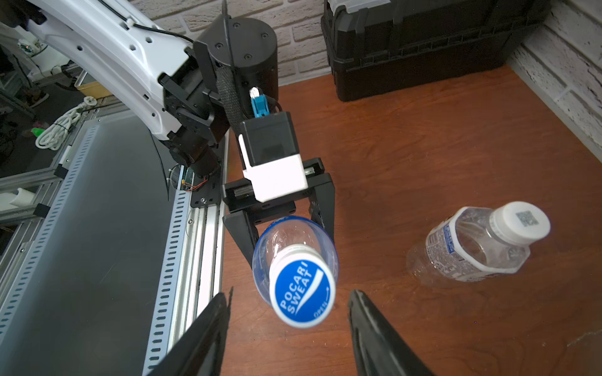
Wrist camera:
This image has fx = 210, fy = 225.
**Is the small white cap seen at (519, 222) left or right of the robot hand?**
right

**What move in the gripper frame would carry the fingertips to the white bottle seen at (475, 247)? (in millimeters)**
right 172 mm, then down 49 mm, then forward 91 mm

